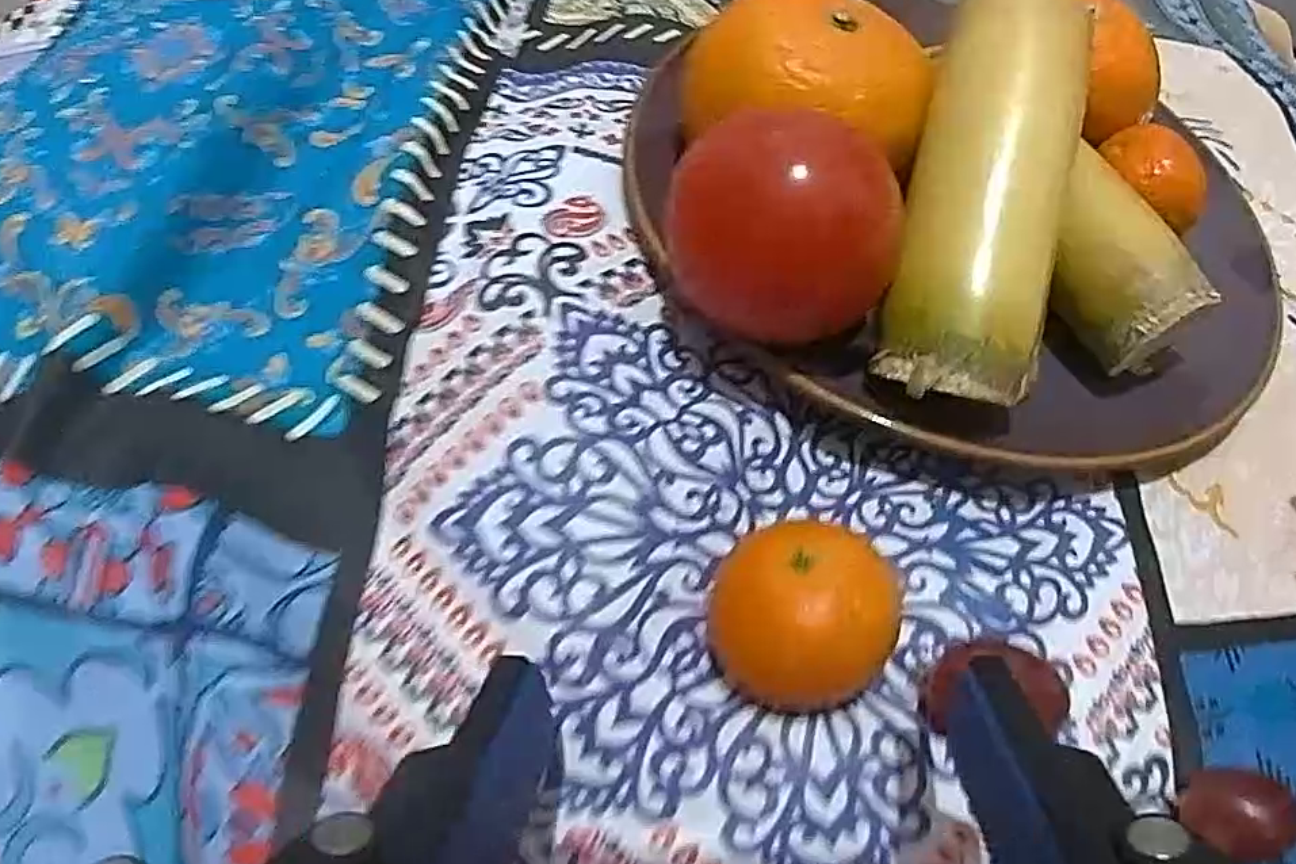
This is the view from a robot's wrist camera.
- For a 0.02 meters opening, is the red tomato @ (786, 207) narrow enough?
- No.
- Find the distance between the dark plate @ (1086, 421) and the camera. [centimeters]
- 18.5 centimeters.
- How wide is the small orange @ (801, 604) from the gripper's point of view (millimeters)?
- 33 millimeters.
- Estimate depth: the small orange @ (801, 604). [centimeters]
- 13.5 centimeters.
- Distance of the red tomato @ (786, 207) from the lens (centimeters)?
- 14.8 centimeters.
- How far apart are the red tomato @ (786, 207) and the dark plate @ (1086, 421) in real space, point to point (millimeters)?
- 89 millimeters.
